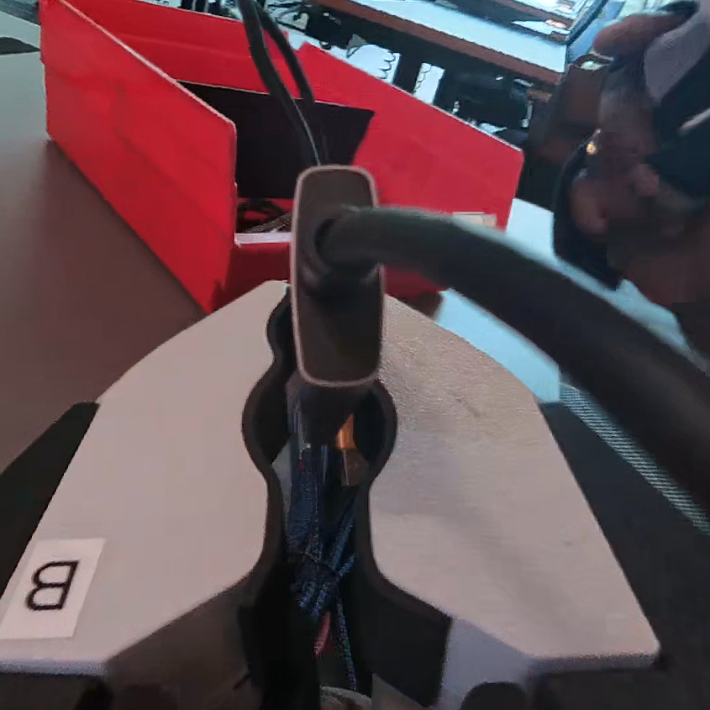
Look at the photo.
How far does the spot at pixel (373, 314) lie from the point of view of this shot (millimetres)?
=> About 90 millimetres.
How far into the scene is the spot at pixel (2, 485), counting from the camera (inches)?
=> It's about 3.4 inches away.
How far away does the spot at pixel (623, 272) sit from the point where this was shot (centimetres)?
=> I'd say 28.0 centimetres.
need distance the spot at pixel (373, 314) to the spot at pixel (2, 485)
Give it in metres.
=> Approximately 0.053 metres.
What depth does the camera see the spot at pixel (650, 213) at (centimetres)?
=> Estimated at 24.7 centimetres.
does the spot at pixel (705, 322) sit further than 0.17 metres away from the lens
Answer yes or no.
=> Yes
